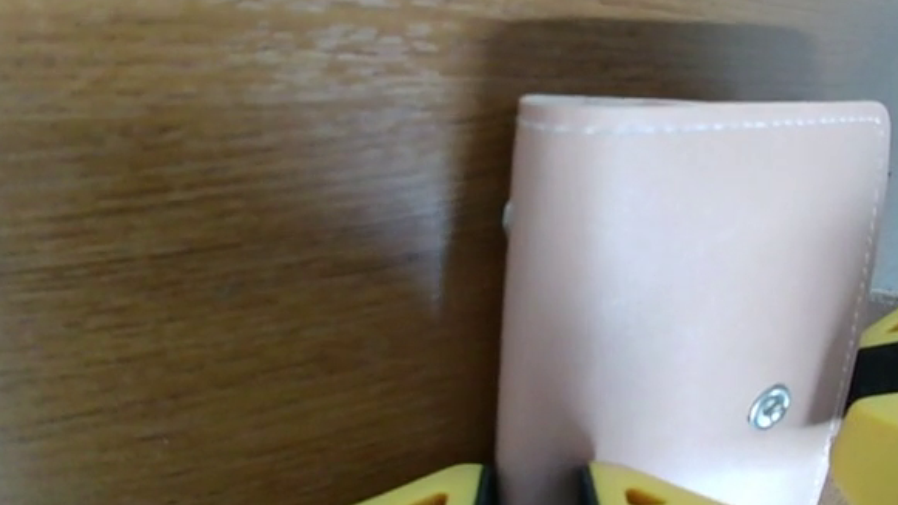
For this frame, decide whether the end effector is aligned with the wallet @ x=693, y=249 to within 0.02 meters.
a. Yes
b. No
b
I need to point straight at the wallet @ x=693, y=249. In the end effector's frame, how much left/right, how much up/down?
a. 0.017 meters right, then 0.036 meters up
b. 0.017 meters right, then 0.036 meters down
a
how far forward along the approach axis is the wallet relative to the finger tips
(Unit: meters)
0.010 meters
